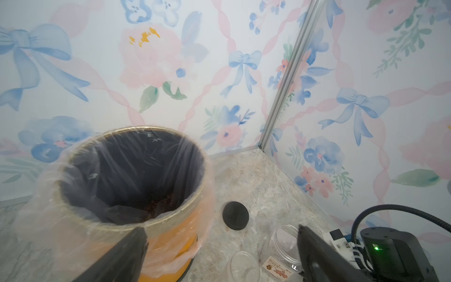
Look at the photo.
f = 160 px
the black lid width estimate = 8.4 centimeters
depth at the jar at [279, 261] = 39.7 centimeters
